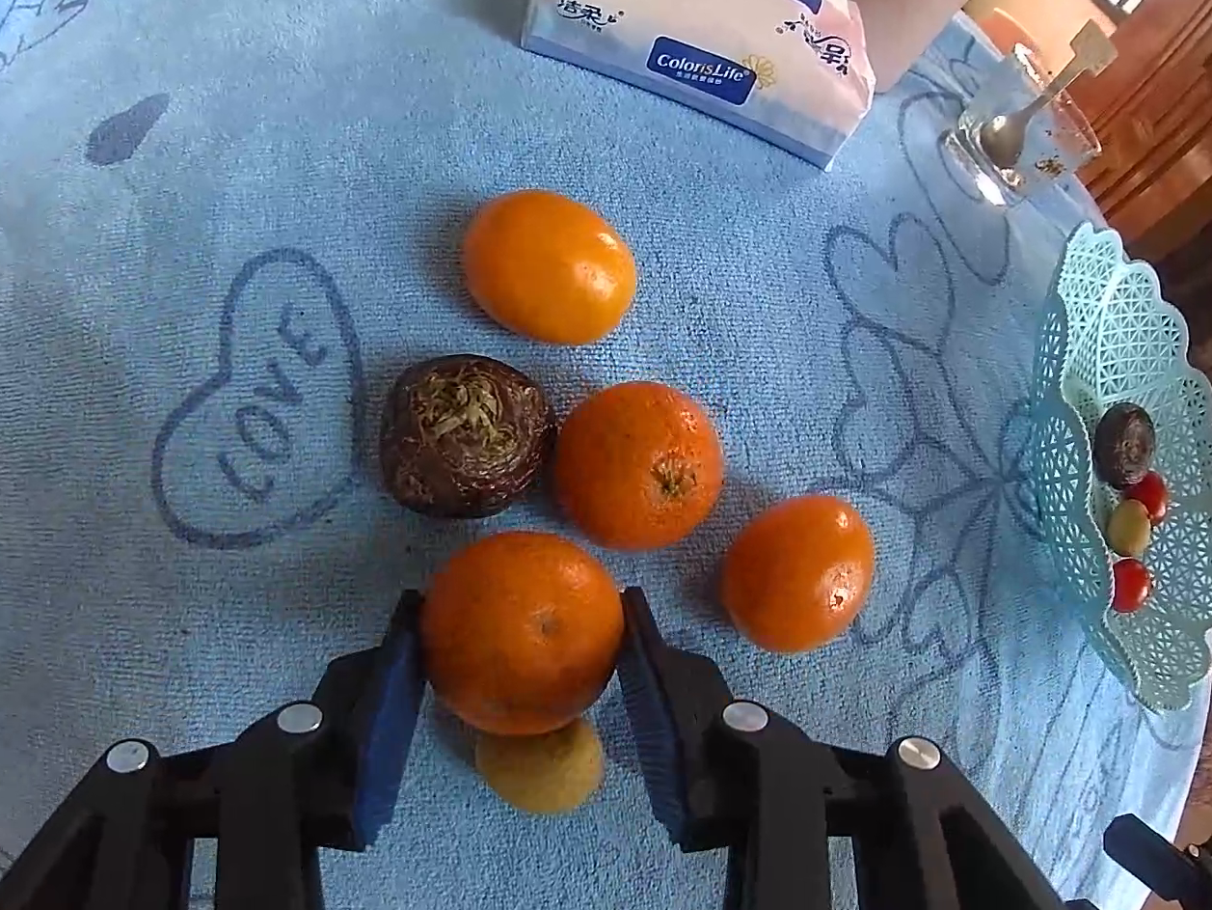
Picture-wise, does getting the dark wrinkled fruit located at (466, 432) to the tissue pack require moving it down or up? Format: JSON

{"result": "up"}

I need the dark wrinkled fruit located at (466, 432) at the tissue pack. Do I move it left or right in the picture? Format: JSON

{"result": "right"}

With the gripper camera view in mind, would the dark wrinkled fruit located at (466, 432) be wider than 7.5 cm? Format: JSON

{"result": false}

